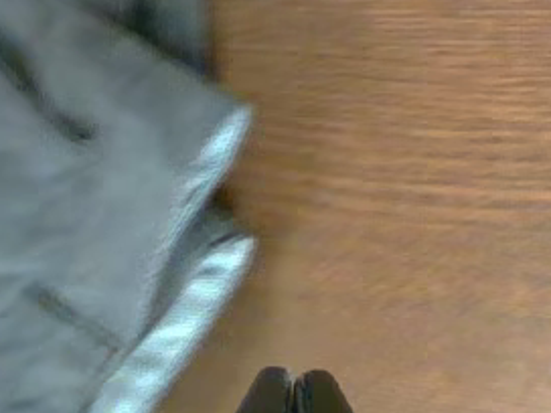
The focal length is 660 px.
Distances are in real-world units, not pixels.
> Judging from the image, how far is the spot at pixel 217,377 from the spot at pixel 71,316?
~6.2 cm
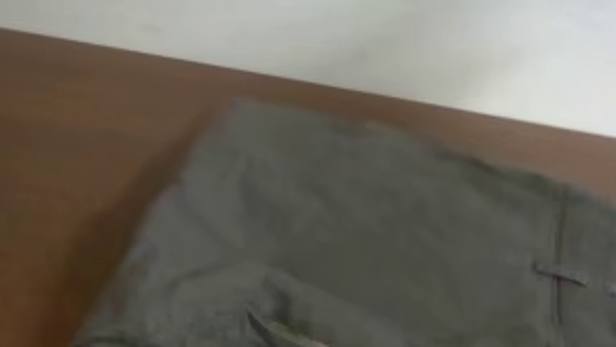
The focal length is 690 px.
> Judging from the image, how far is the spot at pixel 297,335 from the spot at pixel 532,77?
~41.8 cm
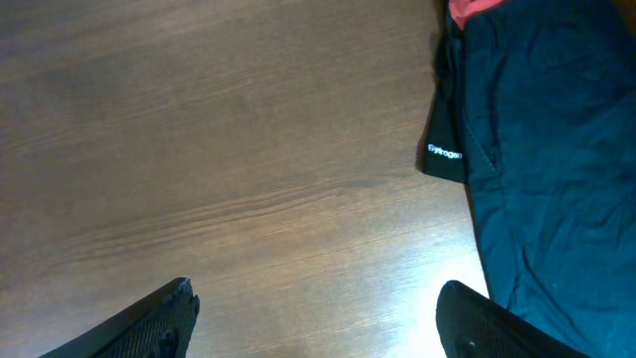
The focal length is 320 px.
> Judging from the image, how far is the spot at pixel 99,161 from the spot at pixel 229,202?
~18.8 cm
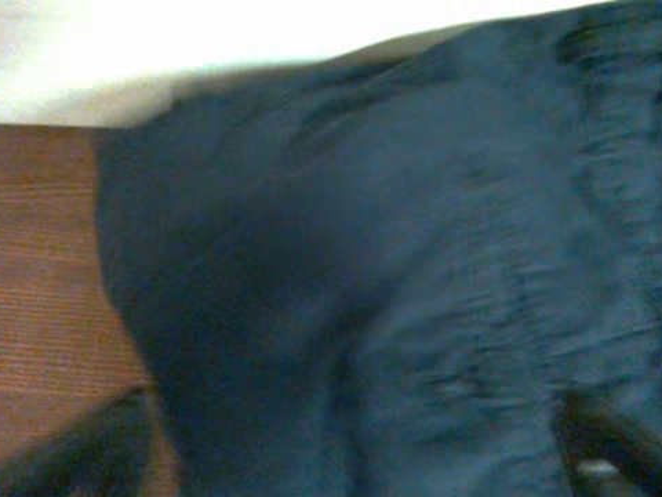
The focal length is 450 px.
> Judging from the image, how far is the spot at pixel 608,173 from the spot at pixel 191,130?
~24.5 cm
